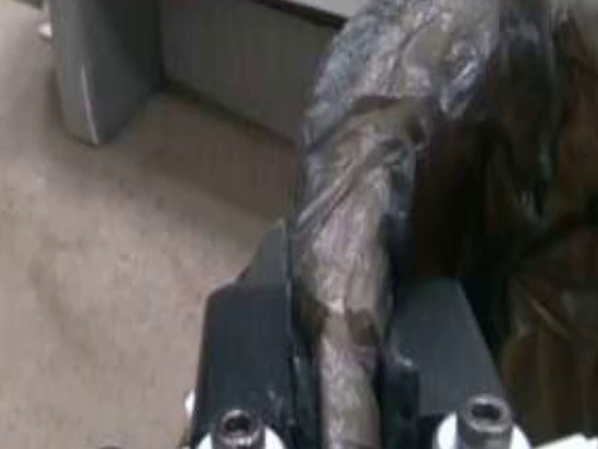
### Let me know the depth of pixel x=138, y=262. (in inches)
27.9 inches.

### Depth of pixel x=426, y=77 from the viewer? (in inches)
5.6 inches.

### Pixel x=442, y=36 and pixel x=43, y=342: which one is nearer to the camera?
Pixel x=442, y=36.

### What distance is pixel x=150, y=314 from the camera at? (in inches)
26.2 inches.

